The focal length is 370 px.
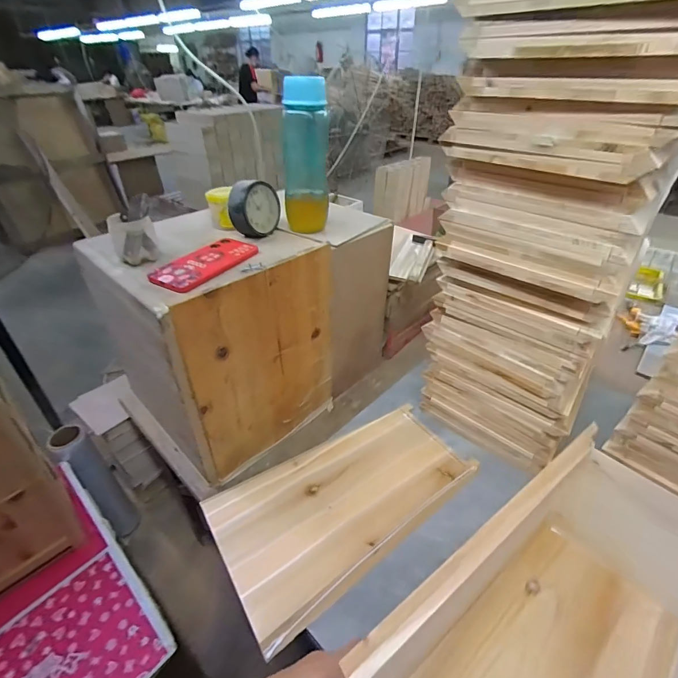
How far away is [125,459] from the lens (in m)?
1.002

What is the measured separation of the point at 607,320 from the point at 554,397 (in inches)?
5.64

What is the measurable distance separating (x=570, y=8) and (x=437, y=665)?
0.717 metres

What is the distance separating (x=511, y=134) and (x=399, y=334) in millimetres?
545

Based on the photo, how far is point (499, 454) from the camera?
0.721 m

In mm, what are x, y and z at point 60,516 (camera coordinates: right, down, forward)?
(-573, 366, 755)

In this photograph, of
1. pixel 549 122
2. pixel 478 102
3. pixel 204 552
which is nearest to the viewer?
pixel 549 122

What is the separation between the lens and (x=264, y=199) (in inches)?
26.04

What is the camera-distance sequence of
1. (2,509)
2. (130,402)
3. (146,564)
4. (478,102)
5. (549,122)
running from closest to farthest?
(549,122), (478,102), (2,509), (130,402), (146,564)

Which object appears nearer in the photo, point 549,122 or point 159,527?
point 549,122

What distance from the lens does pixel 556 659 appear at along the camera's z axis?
0.457m

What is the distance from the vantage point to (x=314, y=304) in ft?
2.110

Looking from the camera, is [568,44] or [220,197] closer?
[568,44]

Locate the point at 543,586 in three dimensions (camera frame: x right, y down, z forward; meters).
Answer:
(0.282, 0.342, 0.522)

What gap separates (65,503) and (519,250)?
95.9cm

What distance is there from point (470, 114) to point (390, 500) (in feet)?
1.909

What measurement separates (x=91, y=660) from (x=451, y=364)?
2.756 feet

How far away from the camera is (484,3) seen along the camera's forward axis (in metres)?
0.398

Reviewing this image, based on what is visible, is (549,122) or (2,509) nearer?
(549,122)

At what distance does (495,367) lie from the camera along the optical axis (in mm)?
641

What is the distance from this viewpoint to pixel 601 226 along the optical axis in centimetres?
44.8

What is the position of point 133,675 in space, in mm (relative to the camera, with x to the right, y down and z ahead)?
(-357, 582, 640)

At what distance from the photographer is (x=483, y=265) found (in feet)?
1.860
